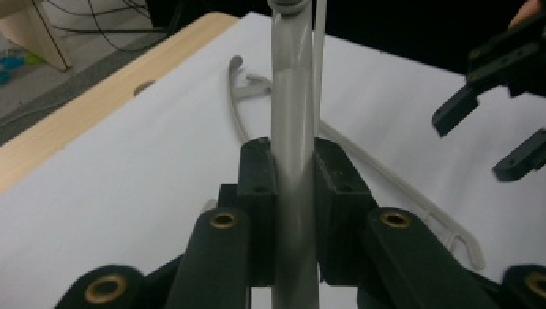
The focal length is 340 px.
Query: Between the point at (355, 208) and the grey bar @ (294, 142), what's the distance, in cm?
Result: The grey bar @ (294, 142) lies at a distance from the point at (355, 208) of about 3.2 cm.
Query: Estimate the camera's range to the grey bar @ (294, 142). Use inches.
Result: Measured from the camera, the grey bar @ (294, 142) is 4.1 in away.
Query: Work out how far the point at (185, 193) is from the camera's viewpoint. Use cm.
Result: From the lens, the point at (185, 193) is about 36.5 cm away.
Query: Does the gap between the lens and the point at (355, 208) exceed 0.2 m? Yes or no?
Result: no
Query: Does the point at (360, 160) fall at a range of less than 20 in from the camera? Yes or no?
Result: yes
